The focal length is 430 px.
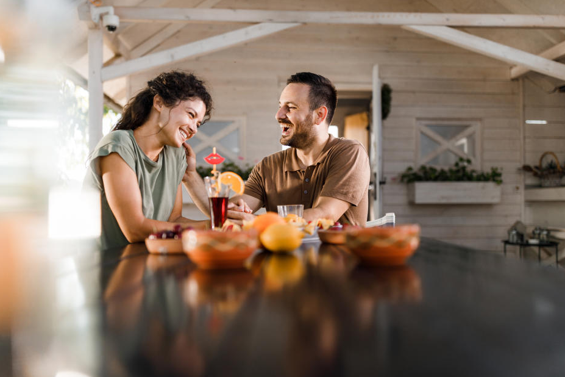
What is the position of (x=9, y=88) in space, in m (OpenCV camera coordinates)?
(-0.71, -0.26, 1.11)

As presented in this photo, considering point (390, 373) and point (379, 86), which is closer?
point (390, 373)

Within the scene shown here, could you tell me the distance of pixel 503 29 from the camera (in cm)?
531

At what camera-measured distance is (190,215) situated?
5.25 meters

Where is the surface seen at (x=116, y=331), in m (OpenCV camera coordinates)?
(-0.15, 0.13, 0.38)

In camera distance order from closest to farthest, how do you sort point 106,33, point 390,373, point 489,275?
point 390,373
point 489,275
point 106,33

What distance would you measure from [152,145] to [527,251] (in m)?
5.54

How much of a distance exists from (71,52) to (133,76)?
0.99 metres

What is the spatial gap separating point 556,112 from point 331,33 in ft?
10.3

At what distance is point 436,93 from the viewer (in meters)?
5.62

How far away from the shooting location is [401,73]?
5600 millimetres

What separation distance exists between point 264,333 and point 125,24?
499cm

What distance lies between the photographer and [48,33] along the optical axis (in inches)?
118

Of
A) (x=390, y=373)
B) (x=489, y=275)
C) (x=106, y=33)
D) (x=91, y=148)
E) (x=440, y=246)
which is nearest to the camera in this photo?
(x=390, y=373)

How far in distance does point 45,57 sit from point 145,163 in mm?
582

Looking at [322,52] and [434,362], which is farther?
[322,52]

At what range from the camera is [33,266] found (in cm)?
85

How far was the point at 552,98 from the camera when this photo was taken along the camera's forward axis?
5.68 metres

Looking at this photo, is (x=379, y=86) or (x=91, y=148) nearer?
(x=91, y=148)

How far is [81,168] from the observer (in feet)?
16.0

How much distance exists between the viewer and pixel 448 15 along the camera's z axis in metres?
3.97

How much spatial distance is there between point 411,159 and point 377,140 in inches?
34.2

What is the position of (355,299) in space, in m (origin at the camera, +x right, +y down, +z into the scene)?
(0.08, 0.13, 0.50)
